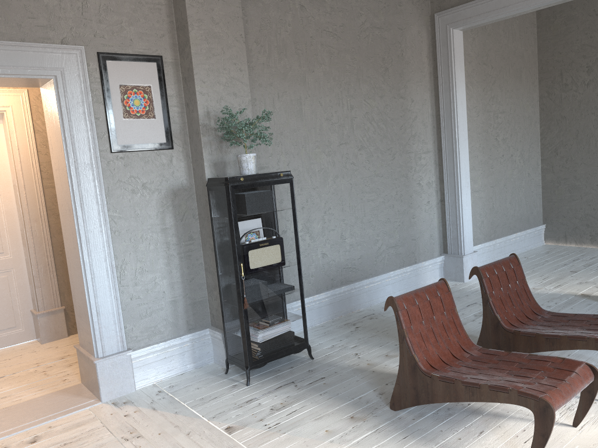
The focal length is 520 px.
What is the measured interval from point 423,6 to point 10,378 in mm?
5299

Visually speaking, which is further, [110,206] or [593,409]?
[110,206]

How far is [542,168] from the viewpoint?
741cm

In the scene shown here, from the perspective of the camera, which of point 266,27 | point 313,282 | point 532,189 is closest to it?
point 266,27

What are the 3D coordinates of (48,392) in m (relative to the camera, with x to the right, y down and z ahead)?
(-2.01, 1.24, 3.82)

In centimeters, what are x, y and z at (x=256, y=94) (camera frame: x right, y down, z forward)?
(-54, -108, 430)

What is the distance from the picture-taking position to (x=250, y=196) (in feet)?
11.7

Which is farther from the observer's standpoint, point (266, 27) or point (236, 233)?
point (266, 27)

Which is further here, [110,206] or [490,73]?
[490,73]

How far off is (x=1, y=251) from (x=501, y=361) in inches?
178

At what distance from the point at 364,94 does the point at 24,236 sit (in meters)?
3.52

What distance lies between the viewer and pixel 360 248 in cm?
516

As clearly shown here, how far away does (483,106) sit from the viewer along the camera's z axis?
21.1 ft

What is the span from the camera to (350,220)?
16.6 feet

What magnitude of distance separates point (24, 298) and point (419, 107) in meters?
4.47

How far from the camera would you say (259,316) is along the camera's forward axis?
3.67 metres

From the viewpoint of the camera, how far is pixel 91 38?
11.3 ft

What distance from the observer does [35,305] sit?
4.95 metres

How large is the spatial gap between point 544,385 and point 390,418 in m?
0.92

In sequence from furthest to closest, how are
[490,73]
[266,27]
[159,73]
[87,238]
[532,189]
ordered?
[532,189]
[490,73]
[266,27]
[159,73]
[87,238]

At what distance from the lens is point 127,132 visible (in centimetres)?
362

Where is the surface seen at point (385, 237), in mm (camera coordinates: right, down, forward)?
(664, 143, 5387)

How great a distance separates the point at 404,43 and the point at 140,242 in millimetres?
3440
